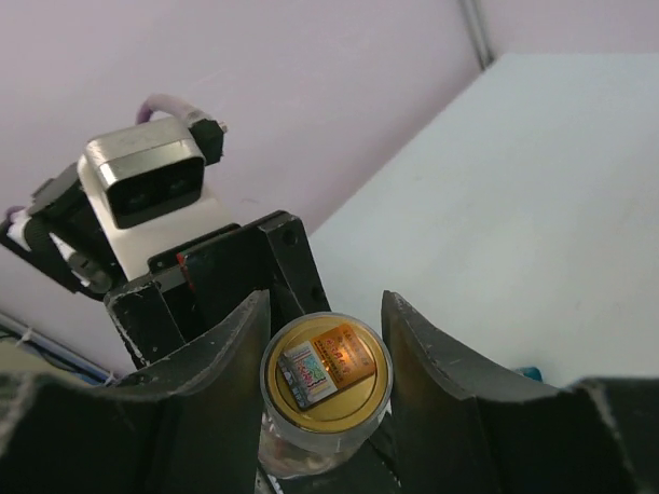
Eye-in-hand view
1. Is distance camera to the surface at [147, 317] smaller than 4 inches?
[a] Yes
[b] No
b
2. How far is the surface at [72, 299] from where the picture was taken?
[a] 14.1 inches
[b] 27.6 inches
b
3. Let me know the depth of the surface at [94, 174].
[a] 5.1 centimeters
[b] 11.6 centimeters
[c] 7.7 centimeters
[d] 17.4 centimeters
d
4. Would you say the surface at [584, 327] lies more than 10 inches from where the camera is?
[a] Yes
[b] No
a
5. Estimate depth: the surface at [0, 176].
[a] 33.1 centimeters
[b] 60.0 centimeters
b
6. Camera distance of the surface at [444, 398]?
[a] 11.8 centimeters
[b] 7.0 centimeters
b
